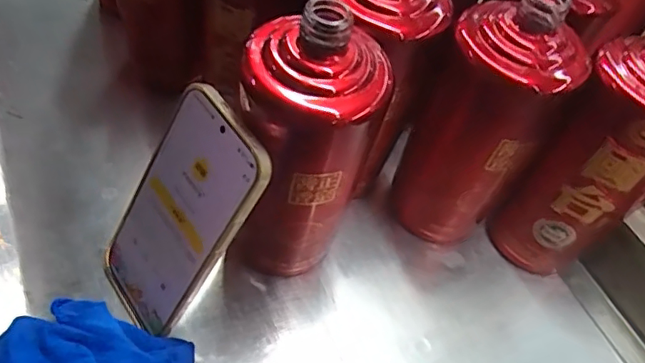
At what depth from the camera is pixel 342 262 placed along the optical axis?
16.46 inches

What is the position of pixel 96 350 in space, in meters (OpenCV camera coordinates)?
(-0.132, 0.099, 0.318)

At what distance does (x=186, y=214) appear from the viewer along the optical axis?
1.049 ft

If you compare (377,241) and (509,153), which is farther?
(377,241)

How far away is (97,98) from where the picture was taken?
47.7cm

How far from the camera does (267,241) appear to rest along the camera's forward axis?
14.73 inches

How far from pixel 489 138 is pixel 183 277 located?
20.9 centimetres

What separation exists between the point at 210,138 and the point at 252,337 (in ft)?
0.484

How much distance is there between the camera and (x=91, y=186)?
42.1 centimetres

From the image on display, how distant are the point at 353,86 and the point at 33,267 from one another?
0.834 feet

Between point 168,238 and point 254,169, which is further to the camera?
point 168,238

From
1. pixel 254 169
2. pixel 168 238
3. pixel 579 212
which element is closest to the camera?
pixel 254 169

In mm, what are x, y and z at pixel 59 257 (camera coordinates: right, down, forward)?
(-185, 53, 381)

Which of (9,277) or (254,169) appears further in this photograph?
(9,277)

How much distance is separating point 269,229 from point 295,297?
63mm

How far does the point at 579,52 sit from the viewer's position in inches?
13.06

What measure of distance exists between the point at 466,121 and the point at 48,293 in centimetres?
29.7

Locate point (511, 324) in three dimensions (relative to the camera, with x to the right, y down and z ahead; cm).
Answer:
(13.8, 10.5, 41.0)

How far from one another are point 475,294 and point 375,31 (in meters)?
0.212

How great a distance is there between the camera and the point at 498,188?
39.6 cm

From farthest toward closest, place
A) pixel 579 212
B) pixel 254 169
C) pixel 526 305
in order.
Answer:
pixel 526 305, pixel 579 212, pixel 254 169

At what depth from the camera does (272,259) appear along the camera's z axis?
0.386 metres

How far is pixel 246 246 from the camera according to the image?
0.385 meters
